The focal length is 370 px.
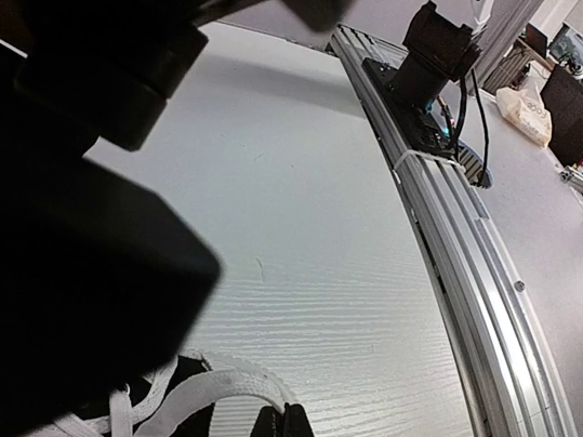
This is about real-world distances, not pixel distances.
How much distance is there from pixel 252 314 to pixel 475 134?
48.6 cm

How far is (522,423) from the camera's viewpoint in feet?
0.718

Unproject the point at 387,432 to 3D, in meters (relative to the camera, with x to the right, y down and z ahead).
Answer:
(0.060, 0.130, 0.194)

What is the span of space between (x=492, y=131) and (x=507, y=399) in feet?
1.671

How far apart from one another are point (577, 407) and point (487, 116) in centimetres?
55.1

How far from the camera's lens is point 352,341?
22.8 centimetres

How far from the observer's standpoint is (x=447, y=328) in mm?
267

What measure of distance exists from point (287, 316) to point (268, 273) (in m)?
0.031

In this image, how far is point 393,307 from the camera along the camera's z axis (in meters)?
0.259

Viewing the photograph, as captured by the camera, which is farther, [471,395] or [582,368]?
[582,368]

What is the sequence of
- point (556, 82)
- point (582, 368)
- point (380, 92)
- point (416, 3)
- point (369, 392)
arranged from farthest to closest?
1. point (556, 82)
2. point (416, 3)
3. point (380, 92)
4. point (582, 368)
5. point (369, 392)

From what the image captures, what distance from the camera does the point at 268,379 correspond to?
0.156 m

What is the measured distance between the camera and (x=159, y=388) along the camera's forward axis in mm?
129

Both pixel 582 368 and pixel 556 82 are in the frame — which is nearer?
pixel 582 368

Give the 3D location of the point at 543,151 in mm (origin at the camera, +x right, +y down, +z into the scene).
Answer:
(569, -153, 691)

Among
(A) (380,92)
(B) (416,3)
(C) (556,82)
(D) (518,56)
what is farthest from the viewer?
(D) (518,56)

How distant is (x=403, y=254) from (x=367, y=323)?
0.273ft

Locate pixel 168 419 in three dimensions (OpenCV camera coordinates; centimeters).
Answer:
(-4.7, 7.7, 12.2)

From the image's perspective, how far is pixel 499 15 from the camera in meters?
0.550

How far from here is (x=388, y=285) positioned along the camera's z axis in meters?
0.271

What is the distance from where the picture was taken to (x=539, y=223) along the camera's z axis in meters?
0.445

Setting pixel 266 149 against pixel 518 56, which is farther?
pixel 518 56

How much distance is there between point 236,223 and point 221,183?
0.123ft
